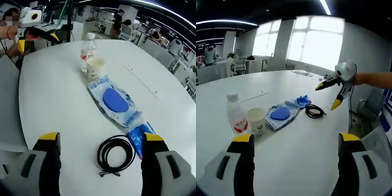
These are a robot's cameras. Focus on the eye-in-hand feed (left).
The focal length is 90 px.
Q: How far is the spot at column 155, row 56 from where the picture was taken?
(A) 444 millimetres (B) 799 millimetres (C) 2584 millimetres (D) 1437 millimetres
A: (B) 799 millimetres
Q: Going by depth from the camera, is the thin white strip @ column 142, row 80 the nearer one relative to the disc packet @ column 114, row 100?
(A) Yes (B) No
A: (B) No
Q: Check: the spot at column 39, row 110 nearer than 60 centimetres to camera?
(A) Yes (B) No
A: (A) Yes
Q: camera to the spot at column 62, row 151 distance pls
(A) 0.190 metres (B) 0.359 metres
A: (A) 0.190 metres
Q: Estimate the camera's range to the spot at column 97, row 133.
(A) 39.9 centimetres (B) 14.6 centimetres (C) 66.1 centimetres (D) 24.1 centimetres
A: (D) 24.1 centimetres
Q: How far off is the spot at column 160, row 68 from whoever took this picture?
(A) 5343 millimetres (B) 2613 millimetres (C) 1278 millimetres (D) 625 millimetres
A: (D) 625 millimetres
